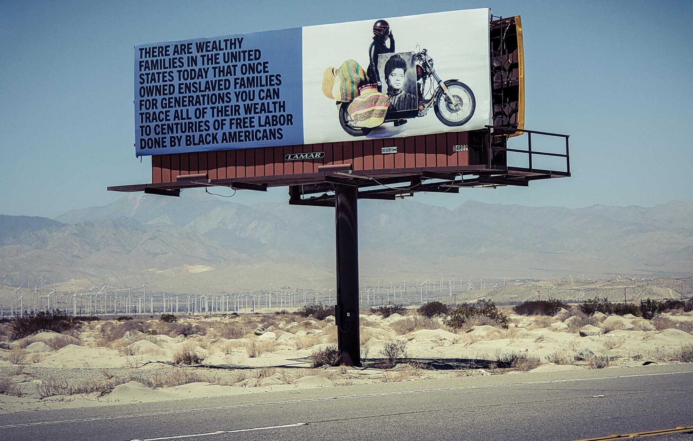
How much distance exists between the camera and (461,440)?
10.9 meters

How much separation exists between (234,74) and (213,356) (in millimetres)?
11226

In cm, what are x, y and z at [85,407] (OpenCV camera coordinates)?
(-501, 359, 1619)

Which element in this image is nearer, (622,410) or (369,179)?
(622,410)

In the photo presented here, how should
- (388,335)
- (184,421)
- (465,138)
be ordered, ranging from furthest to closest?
(388,335), (465,138), (184,421)

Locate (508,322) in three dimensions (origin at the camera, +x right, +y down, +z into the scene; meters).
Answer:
(8.72, 5.51, 45.53)

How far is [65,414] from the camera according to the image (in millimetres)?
14992

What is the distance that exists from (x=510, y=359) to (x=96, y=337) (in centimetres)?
2318

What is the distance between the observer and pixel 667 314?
51125 mm

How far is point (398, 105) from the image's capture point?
22.5 metres

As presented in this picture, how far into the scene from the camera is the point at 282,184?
24.1 metres

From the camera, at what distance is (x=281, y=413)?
45.8ft

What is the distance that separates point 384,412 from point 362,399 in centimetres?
194

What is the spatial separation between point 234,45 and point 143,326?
94.3 feet

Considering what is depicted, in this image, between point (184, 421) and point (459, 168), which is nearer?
point (184, 421)

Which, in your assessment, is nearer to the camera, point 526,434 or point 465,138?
point 526,434

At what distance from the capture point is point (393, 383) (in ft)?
63.2

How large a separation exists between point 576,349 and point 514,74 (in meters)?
10.5

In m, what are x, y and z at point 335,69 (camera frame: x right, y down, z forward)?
(-0.31, -4.09, 22.98)

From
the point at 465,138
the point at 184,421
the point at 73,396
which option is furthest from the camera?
the point at 465,138

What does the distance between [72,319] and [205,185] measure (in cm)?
4238

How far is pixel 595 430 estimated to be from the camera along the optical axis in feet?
37.7

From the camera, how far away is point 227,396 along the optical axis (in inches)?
688
